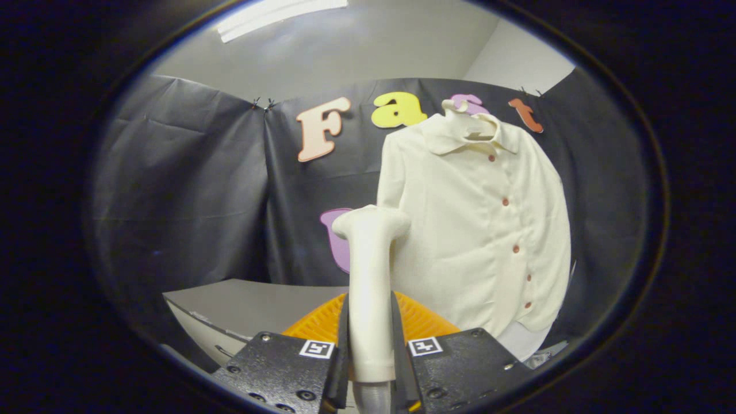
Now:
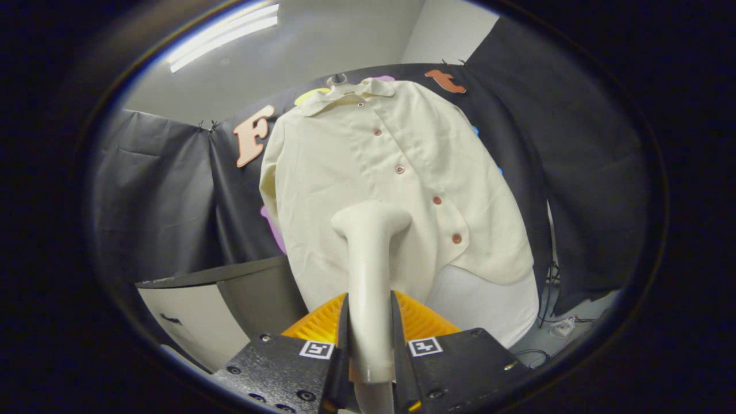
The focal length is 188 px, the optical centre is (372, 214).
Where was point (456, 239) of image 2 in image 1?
[528, 305]
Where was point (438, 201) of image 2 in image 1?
[529, 278]
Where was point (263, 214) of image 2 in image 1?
[322, 221]
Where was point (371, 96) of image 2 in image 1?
[500, 148]
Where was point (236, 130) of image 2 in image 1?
[299, 116]
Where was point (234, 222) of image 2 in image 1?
[287, 222]
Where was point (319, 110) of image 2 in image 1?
[449, 149]
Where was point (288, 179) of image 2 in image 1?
[414, 233]
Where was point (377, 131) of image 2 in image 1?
[505, 200]
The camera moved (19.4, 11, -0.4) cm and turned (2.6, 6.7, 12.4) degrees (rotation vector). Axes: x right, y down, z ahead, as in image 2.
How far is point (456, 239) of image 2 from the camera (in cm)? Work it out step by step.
Match in image 1: (528, 305)
Lens distortion: too large to triangulate
Depth ≈ 26.3 cm
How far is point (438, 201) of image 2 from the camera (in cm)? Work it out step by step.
Match in image 1: (529, 278)
Lens distortion: too large to triangulate
Depth ≈ 28.4 cm
